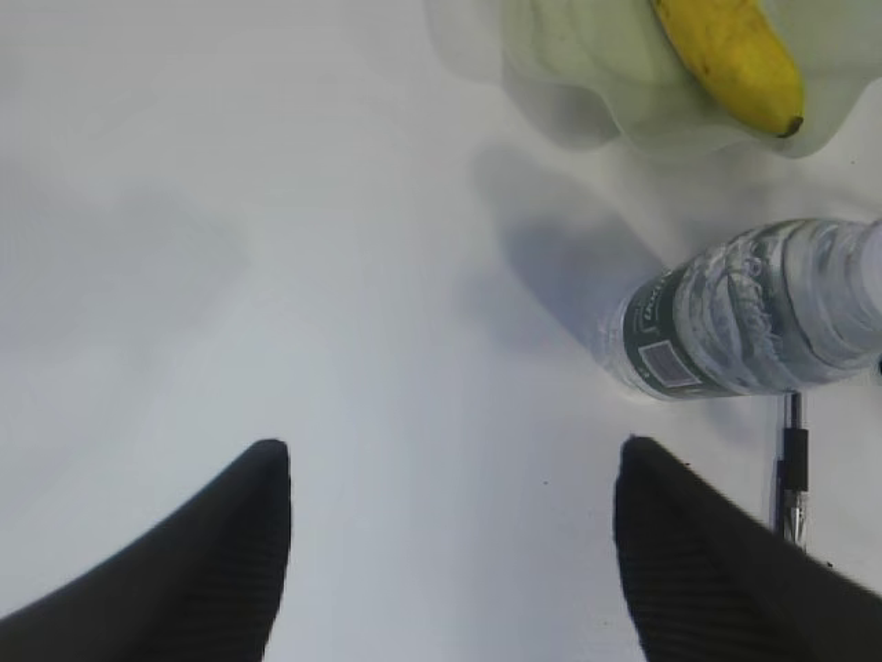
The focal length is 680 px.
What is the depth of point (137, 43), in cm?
33.1
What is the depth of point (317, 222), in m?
0.329
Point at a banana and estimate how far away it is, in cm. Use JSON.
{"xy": [724, 40], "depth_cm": 33.1}
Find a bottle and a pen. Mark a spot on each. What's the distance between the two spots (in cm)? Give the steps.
Bottle: pixel (773, 311), depth: about 21.5 cm
Pen: pixel (794, 458), depth: about 33.4 cm
Offset across the image: about 9.9 cm
Depth offset = 33.4 - 21.5 = 11.9 cm
Total distance = sqrt(offset across the image^2 + depth offset^2) = sqrt(9.9^2 + 11.9^2) = 15.5 cm
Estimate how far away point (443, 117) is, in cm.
34.6
